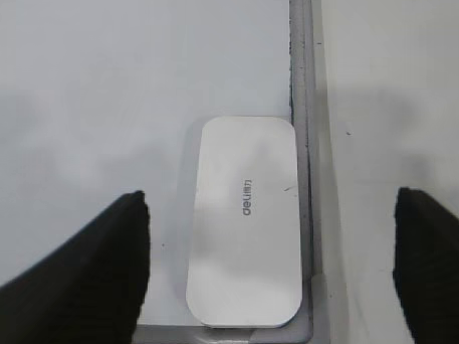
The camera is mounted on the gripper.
Operator: Judging by the image, how wide do you think the eraser at <245, 220> is? Measure in meters. Digits only.
Robot: 0.059
Operator: Please report the distance between the lens and the eraser at <245, 220>. Measure in meters. Digits only.
Robot: 0.275
Operator: longest dimension the eraser at <245, 220>
Measure in meters. Digits only.
Robot: 0.128
